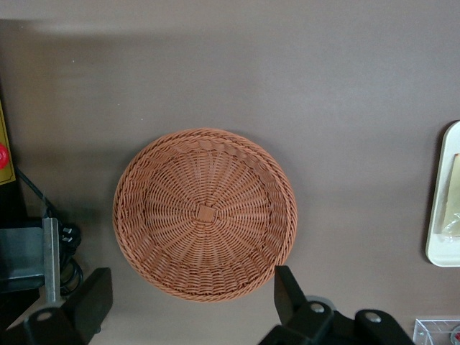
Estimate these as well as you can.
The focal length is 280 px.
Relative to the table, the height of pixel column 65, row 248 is 0.030 m.
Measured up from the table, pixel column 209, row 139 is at 0.054 m.
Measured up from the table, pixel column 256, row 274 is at 0.041 m.
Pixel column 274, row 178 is 0.053 m above the table.
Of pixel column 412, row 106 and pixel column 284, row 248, pixel column 284, row 248 is higher.
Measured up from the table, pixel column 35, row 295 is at 0.026 m.
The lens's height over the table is 0.469 m.
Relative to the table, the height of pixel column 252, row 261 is 0.025 m.
